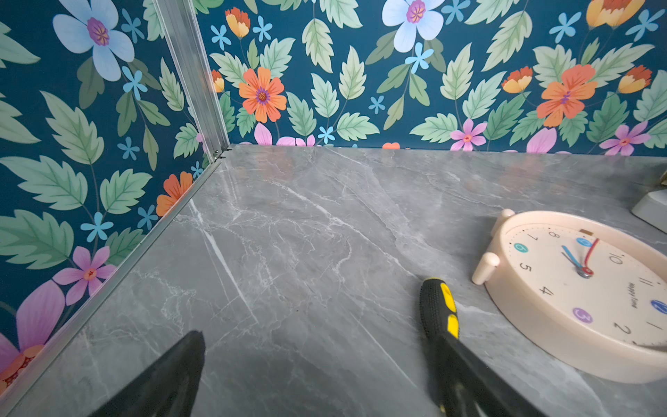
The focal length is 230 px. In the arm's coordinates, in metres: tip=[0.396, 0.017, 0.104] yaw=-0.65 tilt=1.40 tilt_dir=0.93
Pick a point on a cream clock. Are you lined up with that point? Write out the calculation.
Cream clock: pixel (575, 281)
Going straight down, the gripper lands: below the picture
Offset right in the picture ~ 0.197 m
Offset up in the picture ~ 0.066 m
Picture right, in the arm's axes = (cos(yaw), sin(yaw)) = (cos(-0.65), sin(-0.65)) = (0.796, -0.605)
Picture up, in the arm's axes = (-sin(yaw), cos(yaw)) = (0.605, 0.796)
Move = offset right * picture right + offset up * picture up = 0.197 * (0.796, -0.605) + 0.066 * (0.605, 0.796) = (0.197, -0.067) m
Goal = tip + move = (0.396, 0.017) + (0.197, -0.067) = (0.593, -0.050) m
Distance to move = sqrt(0.197**2 + (-0.067)**2) = 0.208 m
Lined up (within 0.02 m)? 0.208 >= 0.02, so no
